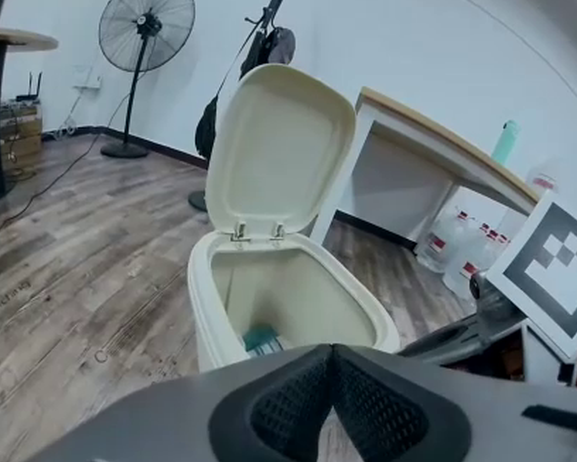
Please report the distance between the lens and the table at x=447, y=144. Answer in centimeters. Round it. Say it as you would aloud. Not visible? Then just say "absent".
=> Sixty-one centimetres
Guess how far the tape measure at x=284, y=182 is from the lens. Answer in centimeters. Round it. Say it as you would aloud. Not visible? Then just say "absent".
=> absent
